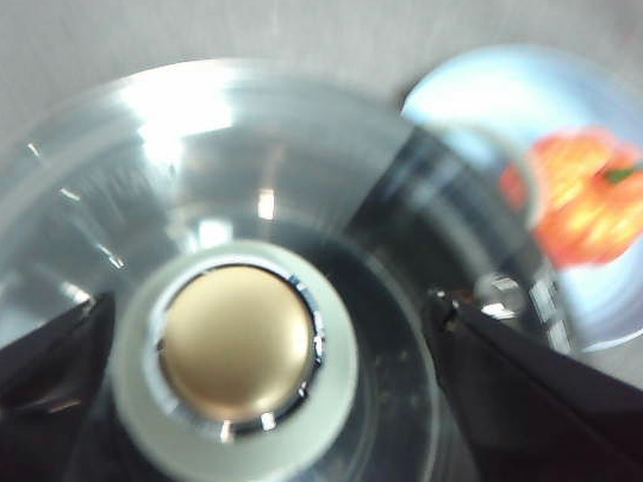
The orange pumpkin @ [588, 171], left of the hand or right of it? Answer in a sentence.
The orange pumpkin @ [588, 171] is positioned to the gripper's right.
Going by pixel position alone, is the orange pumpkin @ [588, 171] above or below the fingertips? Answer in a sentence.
The orange pumpkin @ [588, 171] appears above the fingertips in the image.
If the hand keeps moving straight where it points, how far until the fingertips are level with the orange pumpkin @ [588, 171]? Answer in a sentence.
The approach depth from the fingertips to the orange pumpkin @ [588, 171] is about 0.187 meters.
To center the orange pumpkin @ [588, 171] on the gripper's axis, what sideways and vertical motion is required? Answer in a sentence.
The in-plane displacement from the gripper axis to the orange pumpkin @ [588, 171] amounts to 0.185 meters right and 0.025 meters down.
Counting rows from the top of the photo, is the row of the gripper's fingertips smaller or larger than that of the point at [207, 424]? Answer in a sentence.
The row number is smaller for the gripper's fingertips.
